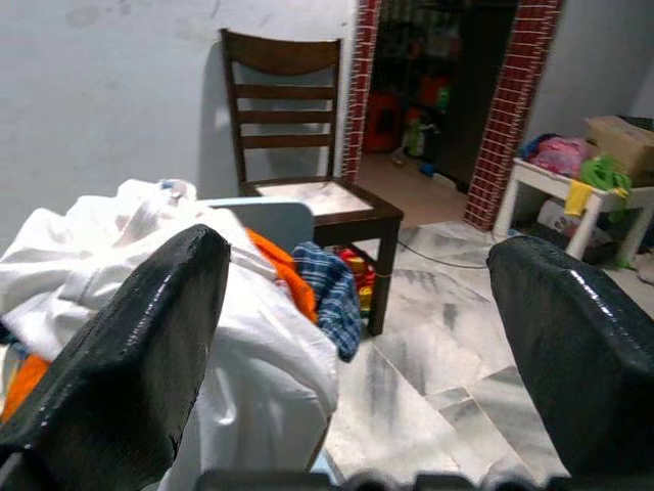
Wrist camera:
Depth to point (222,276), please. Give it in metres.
~0.098 metres

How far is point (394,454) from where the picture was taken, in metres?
~0.961 metres

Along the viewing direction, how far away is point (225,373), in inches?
~11.2 inches

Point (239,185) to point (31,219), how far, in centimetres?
~90.4 centimetres

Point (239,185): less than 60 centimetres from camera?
no

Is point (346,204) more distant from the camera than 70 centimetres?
yes

